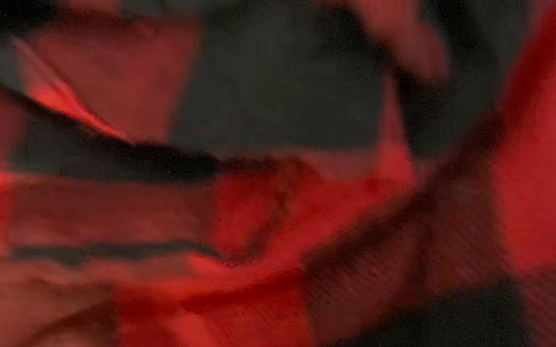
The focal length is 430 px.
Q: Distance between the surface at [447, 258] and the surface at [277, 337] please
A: ~37 millimetres.
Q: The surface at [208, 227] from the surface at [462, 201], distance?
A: ~47 millimetres.
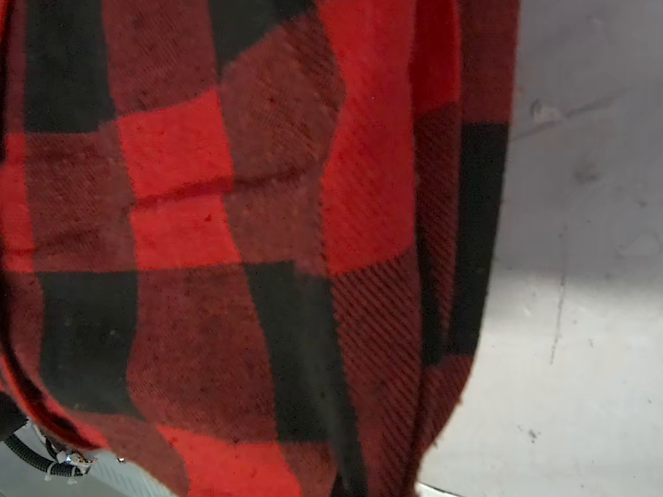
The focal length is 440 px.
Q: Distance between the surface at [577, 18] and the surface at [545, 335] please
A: ~84 millimetres.
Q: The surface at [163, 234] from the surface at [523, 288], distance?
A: ~104 millimetres.
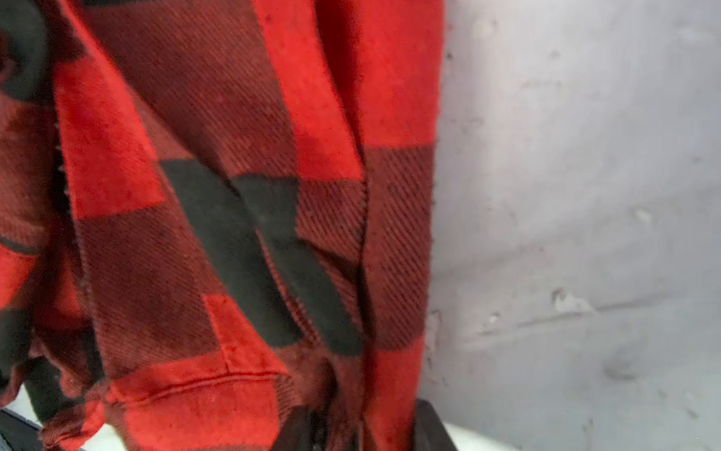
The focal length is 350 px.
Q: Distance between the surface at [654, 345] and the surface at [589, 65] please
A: ~55 millimetres.
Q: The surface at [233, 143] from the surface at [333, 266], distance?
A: ~35 millimetres.
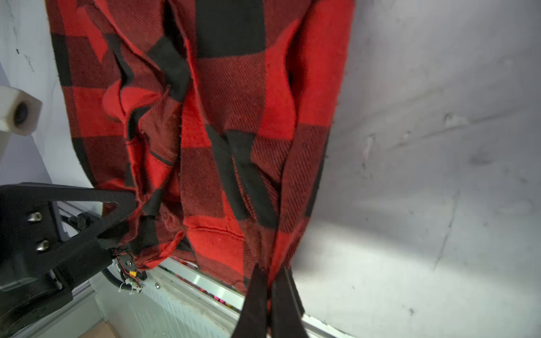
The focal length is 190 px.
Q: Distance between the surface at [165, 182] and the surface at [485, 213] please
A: ~184 millimetres.
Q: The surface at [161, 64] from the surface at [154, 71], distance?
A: ~17 millimetres.
